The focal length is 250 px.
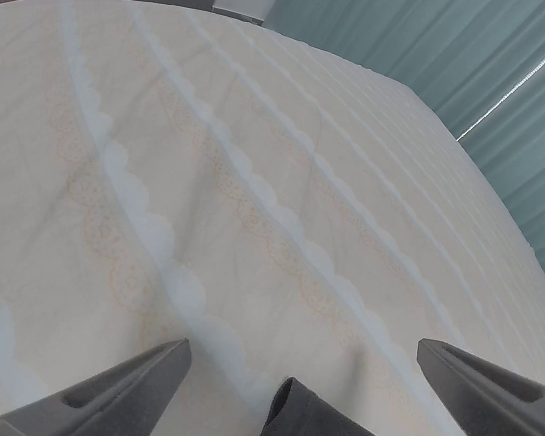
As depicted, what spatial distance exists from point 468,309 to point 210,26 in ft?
1.51

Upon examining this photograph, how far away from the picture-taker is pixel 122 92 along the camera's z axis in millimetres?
153

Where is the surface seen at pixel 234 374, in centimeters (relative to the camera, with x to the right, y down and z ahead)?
(-1.7, 6.5, 9.4)

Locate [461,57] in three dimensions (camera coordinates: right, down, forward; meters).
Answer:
(0.934, -0.836, 0.916)

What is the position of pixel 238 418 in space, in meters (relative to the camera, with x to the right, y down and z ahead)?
(-0.016, 0.080, 0.083)

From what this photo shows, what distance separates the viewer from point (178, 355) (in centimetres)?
8.3

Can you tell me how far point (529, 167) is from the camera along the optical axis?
0.83 m

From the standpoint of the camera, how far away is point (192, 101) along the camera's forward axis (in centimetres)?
18.0

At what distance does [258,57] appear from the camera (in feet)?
0.94

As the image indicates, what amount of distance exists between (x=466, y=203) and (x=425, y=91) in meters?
1.07

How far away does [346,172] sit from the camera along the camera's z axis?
8.75 inches

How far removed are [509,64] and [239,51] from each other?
1377 millimetres

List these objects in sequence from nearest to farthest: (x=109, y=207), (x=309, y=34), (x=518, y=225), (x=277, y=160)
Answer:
1. (x=109, y=207)
2. (x=277, y=160)
3. (x=518, y=225)
4. (x=309, y=34)

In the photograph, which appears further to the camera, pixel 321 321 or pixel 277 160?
pixel 277 160

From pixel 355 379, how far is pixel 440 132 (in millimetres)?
858

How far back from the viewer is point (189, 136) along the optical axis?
0.516ft

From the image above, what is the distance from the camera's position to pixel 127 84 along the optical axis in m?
0.16

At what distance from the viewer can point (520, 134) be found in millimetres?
826

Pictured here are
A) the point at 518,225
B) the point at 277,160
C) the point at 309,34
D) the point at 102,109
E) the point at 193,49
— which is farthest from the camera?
the point at 309,34

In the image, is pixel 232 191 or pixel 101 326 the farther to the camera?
pixel 232 191

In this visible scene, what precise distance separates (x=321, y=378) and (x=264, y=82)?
0.27 m

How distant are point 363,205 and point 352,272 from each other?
7.2 centimetres

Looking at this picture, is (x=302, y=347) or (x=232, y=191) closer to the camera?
(x=302, y=347)
